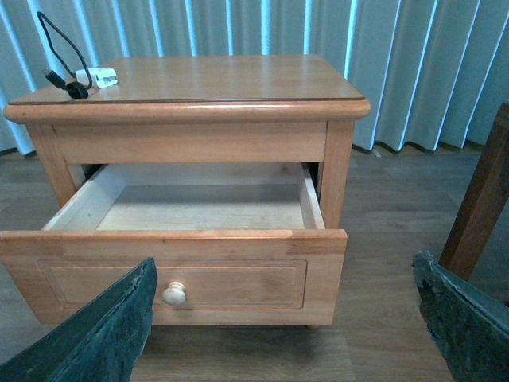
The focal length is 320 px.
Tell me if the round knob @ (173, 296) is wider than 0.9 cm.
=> yes
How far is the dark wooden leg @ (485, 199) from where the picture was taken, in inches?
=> 21.1 in
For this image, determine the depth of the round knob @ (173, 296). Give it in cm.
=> 33.3 cm
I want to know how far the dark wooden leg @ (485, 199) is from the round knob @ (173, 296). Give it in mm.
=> 530 mm
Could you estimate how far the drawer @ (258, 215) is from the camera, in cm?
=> 51.9 cm
